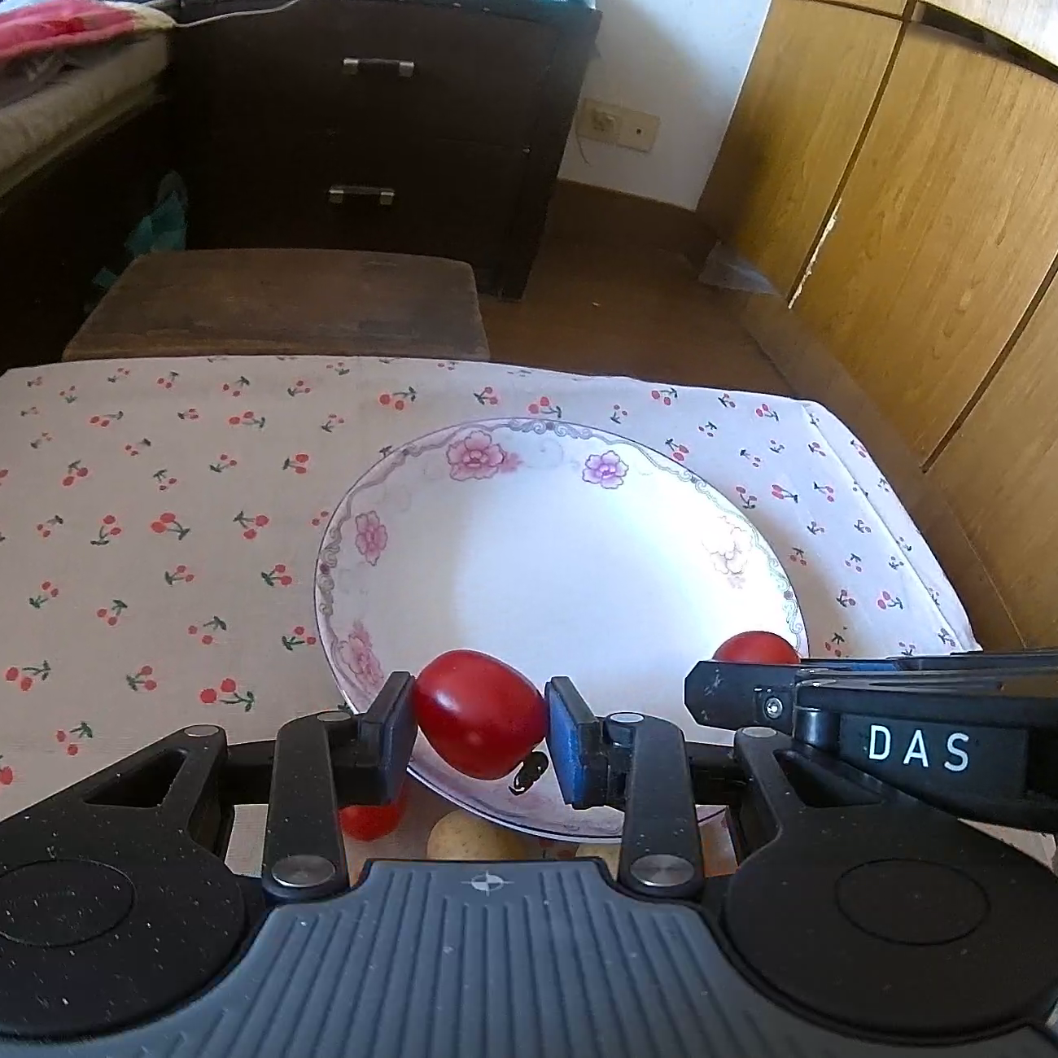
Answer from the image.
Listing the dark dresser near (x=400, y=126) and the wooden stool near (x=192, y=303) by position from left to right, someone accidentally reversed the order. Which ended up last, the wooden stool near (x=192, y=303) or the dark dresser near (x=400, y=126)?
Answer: The wooden stool.
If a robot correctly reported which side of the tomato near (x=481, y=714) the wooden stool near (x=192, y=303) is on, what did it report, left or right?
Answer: Left.
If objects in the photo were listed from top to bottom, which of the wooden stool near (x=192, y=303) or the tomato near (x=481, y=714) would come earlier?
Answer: The wooden stool.
